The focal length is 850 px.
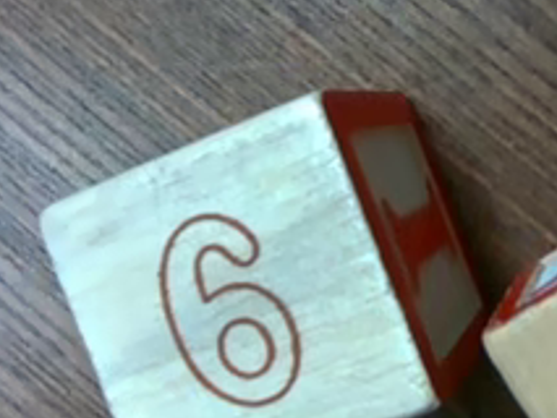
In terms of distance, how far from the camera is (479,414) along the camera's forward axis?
101 mm

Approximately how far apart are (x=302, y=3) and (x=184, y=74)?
0.02 meters

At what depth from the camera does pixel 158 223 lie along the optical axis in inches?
3.21

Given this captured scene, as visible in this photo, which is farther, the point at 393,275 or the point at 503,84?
the point at 503,84

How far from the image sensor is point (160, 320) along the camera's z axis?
8.3 cm

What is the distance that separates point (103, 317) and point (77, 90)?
0.143 feet

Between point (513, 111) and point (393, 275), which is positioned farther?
point (513, 111)

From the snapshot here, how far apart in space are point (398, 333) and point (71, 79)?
0.06 metres

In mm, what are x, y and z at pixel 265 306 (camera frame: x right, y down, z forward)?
(-1, 9, 79)

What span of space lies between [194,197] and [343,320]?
17mm

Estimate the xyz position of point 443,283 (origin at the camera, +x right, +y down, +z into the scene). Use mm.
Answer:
(17, 8, 87)

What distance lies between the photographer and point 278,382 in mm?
80

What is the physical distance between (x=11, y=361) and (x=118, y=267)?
0.169 ft

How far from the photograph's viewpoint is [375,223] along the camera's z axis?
0.08 m

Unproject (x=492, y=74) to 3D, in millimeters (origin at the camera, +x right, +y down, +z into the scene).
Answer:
(25, -16, 97)

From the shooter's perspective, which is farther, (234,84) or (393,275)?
(234,84)

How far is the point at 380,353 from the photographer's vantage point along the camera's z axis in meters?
0.08

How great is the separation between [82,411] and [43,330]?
0.01 m

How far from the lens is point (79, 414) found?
0.12 m

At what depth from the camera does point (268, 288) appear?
7.9cm

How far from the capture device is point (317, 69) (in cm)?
10.5
